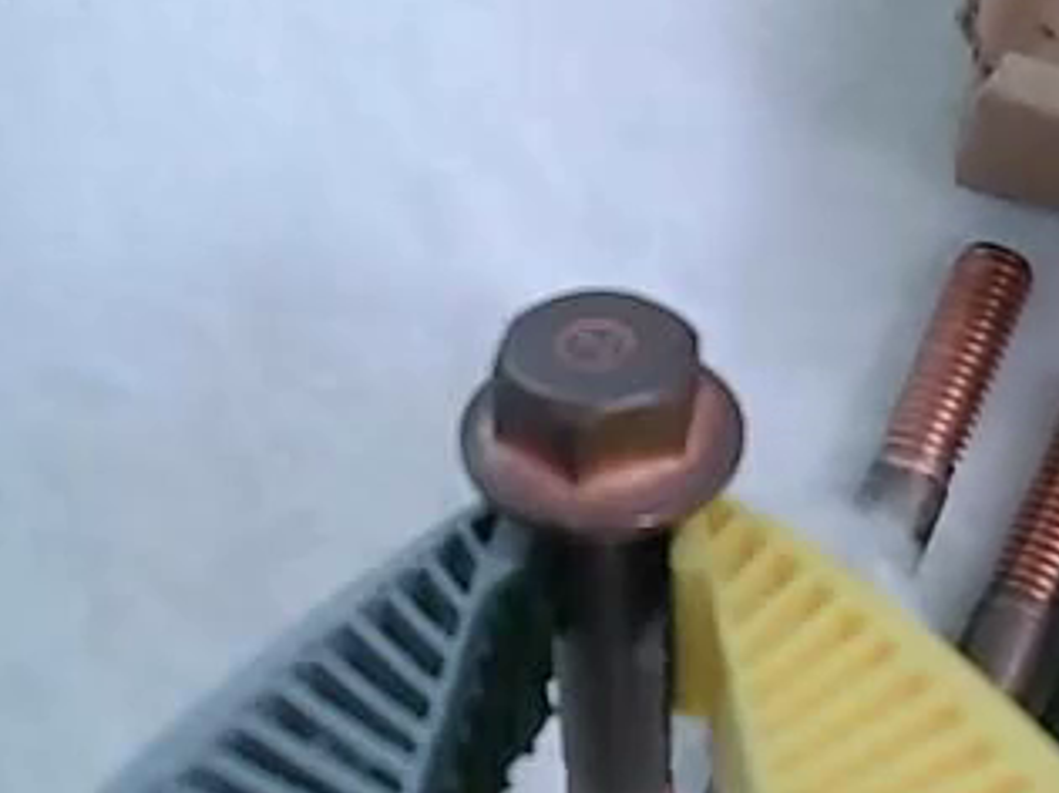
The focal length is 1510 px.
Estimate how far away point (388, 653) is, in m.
0.099
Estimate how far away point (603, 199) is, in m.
0.194
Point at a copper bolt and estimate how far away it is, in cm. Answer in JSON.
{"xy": [983, 290], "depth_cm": 18.1}
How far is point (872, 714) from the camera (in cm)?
9.7
